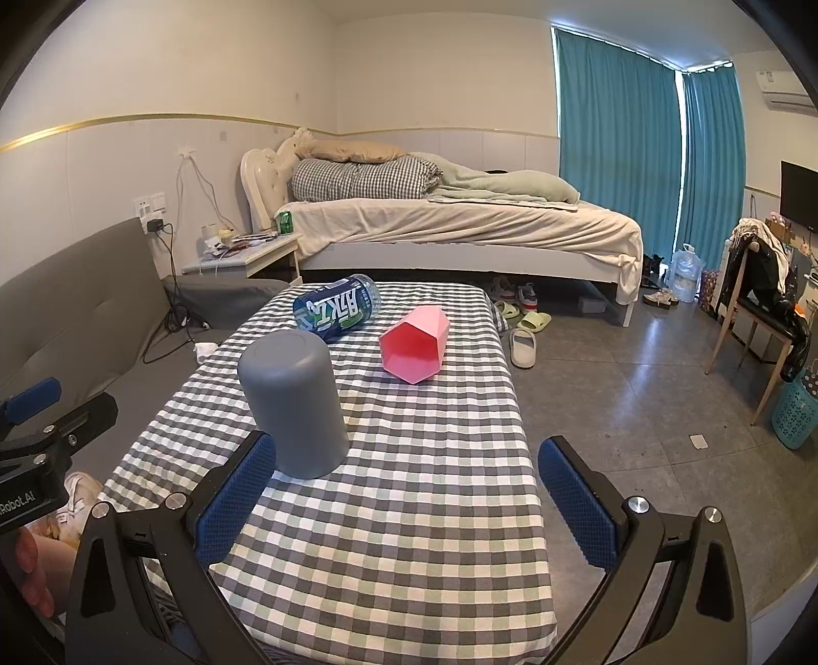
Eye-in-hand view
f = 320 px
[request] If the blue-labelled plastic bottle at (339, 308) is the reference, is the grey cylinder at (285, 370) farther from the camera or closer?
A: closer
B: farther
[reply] A
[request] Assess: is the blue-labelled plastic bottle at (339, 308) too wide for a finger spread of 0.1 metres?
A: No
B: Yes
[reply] A
